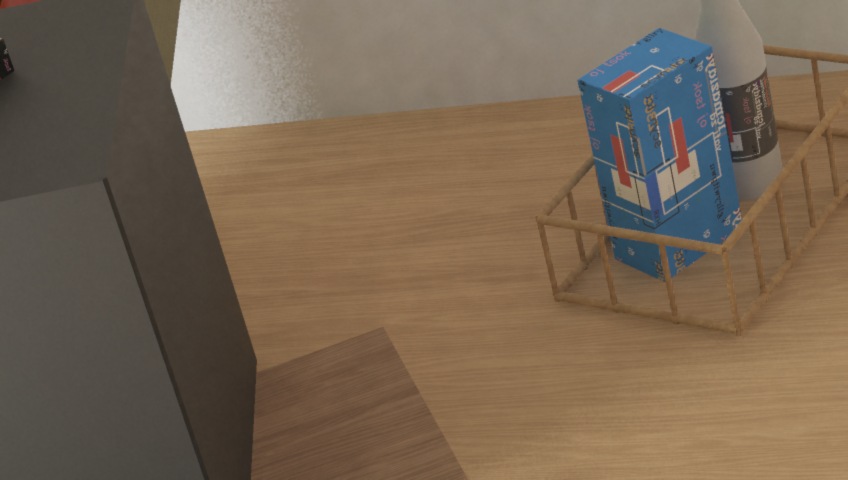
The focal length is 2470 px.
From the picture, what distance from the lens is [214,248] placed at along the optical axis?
2.003 meters

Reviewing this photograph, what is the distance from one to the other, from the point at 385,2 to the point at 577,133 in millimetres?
221

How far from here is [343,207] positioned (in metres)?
2.274

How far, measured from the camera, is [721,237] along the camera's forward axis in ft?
6.867

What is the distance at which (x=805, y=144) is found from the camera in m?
2.033

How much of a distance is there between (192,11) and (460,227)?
37.0 centimetres

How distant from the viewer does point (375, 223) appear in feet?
7.346

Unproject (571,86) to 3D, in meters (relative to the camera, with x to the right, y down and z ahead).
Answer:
(0.140, -0.146, 2.346)

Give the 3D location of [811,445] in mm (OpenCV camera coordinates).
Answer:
(290, 154, 1852)

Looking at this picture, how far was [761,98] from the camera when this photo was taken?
209.4cm

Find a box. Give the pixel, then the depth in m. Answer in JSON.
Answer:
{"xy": [661, 148], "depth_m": 2.010}

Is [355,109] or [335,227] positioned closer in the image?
[335,227]

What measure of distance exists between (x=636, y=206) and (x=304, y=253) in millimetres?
340

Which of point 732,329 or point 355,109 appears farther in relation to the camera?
point 355,109

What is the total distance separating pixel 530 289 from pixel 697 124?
0.670 ft

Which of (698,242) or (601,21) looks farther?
(601,21)

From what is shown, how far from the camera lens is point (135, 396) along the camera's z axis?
1.753m

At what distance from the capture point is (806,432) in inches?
73.45
